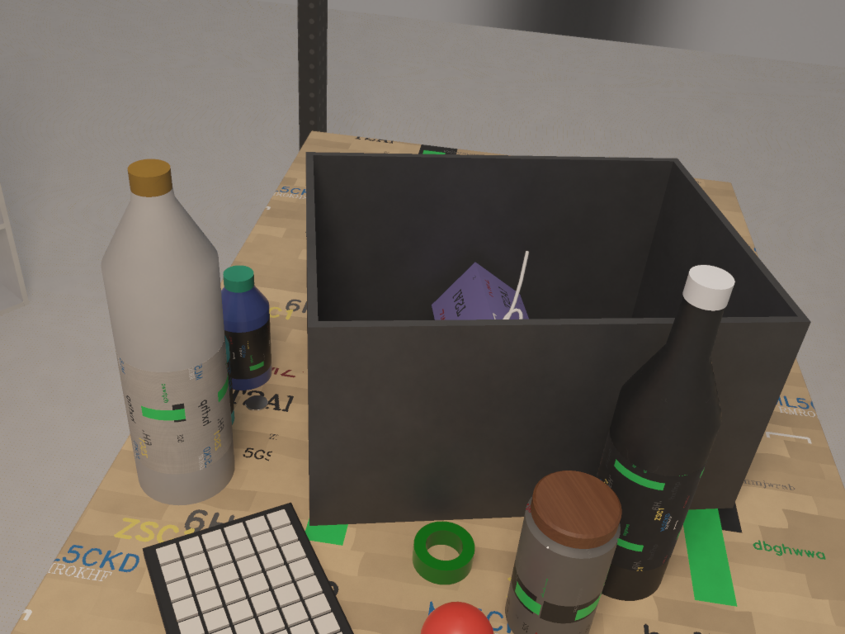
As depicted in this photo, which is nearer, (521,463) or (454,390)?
(454,390)

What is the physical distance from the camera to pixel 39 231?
2.797 m

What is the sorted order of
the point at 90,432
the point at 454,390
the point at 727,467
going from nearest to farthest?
the point at 454,390 → the point at 727,467 → the point at 90,432

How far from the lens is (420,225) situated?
3.033 ft

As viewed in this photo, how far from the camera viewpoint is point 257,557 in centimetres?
70.6

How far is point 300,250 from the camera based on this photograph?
112.7 centimetres

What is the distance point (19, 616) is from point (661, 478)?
58.35 inches

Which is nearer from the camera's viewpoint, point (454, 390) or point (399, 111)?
point (454, 390)

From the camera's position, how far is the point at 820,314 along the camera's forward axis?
2.737 meters

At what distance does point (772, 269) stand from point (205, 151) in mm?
2179

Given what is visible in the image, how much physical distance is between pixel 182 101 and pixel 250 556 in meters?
3.392

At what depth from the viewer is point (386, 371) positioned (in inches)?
25.97

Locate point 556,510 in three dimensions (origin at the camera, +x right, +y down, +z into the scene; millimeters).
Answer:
(95, 138, 603)

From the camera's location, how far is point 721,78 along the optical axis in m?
4.539

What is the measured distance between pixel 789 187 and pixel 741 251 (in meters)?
3.015

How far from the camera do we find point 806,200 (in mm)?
3408

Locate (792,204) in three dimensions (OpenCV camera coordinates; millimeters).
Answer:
(1470, -447, 3368)
